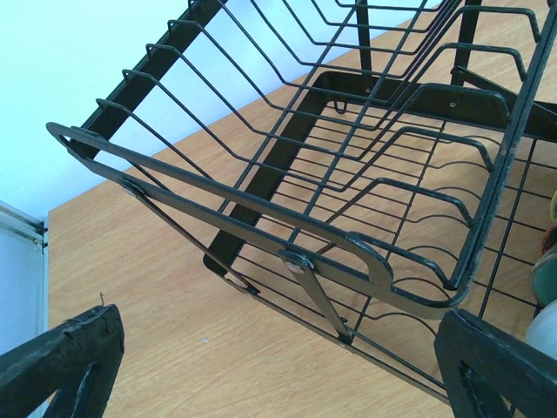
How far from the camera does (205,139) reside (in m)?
0.52

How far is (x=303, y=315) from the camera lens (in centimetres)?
34.9

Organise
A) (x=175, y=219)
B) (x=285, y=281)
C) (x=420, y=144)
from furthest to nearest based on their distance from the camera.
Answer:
(x=175, y=219), (x=420, y=144), (x=285, y=281)

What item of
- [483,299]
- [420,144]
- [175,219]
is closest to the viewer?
[483,299]

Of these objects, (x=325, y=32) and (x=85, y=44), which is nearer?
(x=85, y=44)

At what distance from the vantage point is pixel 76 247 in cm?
48.9

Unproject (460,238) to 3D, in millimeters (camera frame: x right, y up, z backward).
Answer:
(189, -32, -346)

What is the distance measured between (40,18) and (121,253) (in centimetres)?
28.3

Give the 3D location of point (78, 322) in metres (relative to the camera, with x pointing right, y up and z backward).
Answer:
(-0.046, -0.027, -0.080)

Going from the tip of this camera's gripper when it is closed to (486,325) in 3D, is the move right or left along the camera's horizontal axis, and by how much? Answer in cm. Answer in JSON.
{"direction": "right", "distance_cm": 5.0}

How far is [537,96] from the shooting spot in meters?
0.40

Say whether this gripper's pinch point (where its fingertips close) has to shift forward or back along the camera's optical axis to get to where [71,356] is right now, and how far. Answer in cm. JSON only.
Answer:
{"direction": "back", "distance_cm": 2.3}

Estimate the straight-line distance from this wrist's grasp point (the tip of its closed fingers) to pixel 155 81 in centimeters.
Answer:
15.6

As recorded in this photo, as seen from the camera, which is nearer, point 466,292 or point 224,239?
point 466,292

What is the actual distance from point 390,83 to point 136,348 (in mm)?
424

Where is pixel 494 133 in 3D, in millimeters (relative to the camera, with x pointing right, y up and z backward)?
(243, 81, -375)

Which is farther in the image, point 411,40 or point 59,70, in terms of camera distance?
point 411,40

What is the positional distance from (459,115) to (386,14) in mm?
231

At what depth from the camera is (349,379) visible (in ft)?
1.03

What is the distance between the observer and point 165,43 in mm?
219

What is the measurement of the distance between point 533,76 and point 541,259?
0.19 meters

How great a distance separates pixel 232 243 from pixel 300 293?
9.1cm

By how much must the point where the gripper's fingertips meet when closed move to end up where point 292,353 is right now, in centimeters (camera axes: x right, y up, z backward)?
(1.6, -11.3, -24.4)

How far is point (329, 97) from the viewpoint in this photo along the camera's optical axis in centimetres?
46.1

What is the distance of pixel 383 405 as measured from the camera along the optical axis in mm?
297

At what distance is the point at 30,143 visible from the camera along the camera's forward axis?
450mm

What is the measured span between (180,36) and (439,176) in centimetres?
30.3
